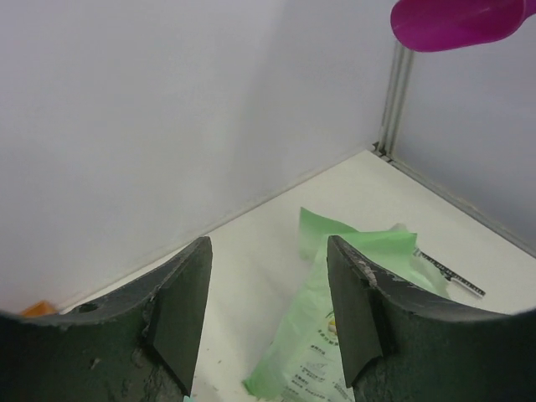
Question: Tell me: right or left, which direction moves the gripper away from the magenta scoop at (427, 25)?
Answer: left

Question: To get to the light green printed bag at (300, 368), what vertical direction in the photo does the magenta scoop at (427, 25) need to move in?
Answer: down

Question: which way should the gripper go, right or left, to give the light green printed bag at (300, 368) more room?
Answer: left

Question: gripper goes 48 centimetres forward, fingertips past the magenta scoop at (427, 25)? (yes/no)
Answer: yes

